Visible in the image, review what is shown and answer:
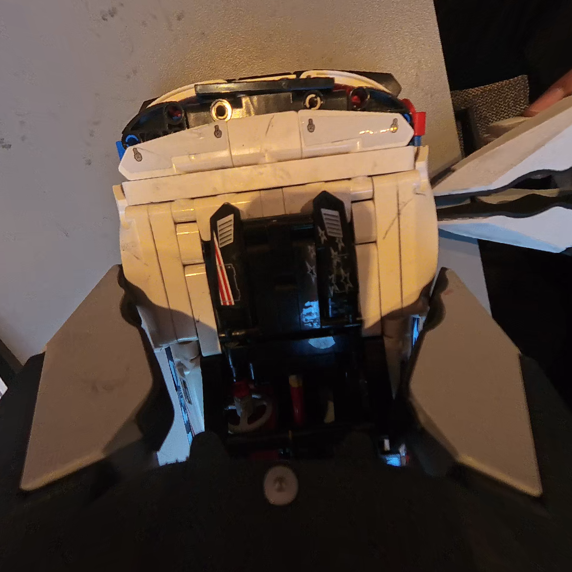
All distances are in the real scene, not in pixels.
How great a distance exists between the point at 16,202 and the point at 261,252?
14.1cm

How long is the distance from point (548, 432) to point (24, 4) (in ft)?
0.774

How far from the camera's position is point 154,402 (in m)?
0.068

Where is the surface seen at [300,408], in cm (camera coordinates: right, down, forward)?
(0.6, 4.9, 11.8)

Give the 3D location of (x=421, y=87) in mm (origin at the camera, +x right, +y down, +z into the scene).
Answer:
(65, -95, 138)

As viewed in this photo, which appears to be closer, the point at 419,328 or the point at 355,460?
the point at 355,460

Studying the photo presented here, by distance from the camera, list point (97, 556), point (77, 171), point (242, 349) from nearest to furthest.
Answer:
point (97, 556), point (242, 349), point (77, 171)

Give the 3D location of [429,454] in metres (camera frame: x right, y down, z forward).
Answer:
(0.031, 0.036, 0.064)

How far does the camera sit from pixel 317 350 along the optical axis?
115 mm

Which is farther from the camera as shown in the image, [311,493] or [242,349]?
[242,349]

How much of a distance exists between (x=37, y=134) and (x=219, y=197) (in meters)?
0.111

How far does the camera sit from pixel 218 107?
0.099 metres

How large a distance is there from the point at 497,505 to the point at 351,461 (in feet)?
0.084

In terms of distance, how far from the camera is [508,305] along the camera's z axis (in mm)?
322

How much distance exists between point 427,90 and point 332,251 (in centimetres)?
10.4

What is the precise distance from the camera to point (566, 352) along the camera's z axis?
30.7cm

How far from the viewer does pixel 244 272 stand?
0.102 metres

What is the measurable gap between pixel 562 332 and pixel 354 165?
1.142ft

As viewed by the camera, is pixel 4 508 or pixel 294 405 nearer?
pixel 4 508

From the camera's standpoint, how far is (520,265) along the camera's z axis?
31.2cm

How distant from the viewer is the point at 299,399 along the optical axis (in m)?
0.117

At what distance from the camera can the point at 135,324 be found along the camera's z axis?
0.096 m

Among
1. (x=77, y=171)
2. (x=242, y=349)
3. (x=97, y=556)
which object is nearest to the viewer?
(x=97, y=556)
